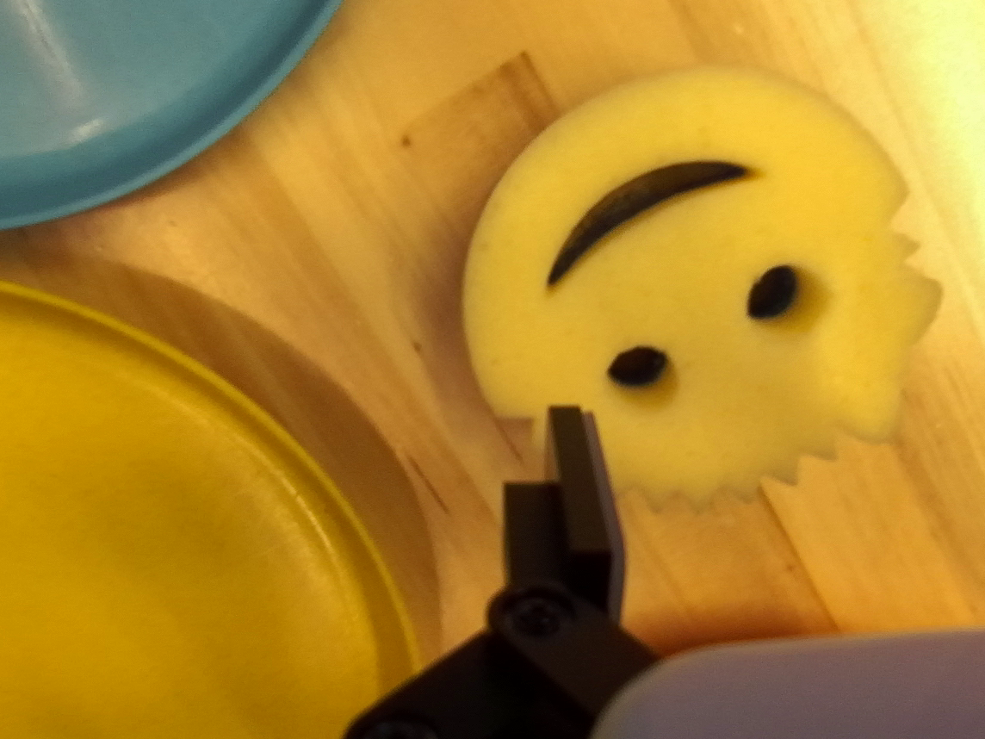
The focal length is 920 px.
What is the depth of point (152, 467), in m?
0.257
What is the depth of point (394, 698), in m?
0.098
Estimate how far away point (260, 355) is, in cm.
24.9
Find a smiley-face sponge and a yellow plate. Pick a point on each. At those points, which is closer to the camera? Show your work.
Smiley-face sponge: pixel (718, 270), depth: about 20.3 cm
Yellow plate: pixel (12, 580), depth: about 27.1 cm
Comparison: 20.3 < 27.1
Closer to the camera: smiley-face sponge
